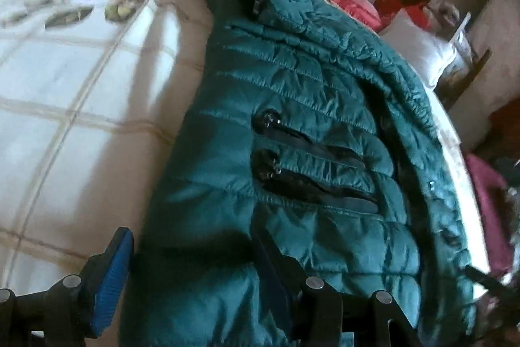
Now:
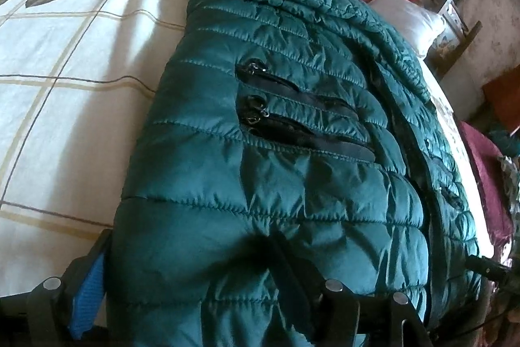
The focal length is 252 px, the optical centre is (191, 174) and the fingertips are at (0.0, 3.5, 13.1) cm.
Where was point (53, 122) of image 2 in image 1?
[72, 162]
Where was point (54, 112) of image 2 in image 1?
[73, 151]
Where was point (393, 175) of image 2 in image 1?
[393, 226]
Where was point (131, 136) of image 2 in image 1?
[148, 185]
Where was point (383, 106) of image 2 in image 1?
[390, 152]
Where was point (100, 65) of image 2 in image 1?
[120, 104]
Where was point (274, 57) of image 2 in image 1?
[289, 106]
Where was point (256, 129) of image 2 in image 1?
[268, 184]
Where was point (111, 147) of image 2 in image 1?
[128, 195]
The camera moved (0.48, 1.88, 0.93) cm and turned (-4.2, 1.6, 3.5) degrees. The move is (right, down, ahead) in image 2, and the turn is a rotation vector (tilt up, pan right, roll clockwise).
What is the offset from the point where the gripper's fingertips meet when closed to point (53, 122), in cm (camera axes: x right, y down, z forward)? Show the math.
Match in image 1: (72, 162)
Lens distortion: too large to triangulate
Estimated depth ≈ 14.0 cm
Right of the camera ≈ -8.7 cm
Down from the camera ≈ -3.3 cm
From the fingertips = (right, down, depth) − fingertips = (-8.7, -3.3, 14.0) − (0.0, 3.5, 13.1) = (-8.7, -6.8, 0.9) cm
Between the fingers? no
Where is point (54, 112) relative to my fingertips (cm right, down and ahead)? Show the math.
Match in image 1: (73, 151)
Lens distortion: too large to triangulate
Estimated depth ≈ 14.3 cm
Right of the camera ≈ -8.9 cm
Down from the camera ≈ -4.0 cm
From the fingertips = (right, down, depth) − fingertips = (-8.9, -4.0, 14.3) − (0.0, 3.5, 13.1) = (-8.9, -7.5, 1.2) cm
Between the fingers? no
